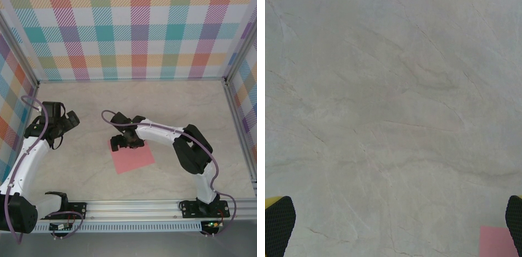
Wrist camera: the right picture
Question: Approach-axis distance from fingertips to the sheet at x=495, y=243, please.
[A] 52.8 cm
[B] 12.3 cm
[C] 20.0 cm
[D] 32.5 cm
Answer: B

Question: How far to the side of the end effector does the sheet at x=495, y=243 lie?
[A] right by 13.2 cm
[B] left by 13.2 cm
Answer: A

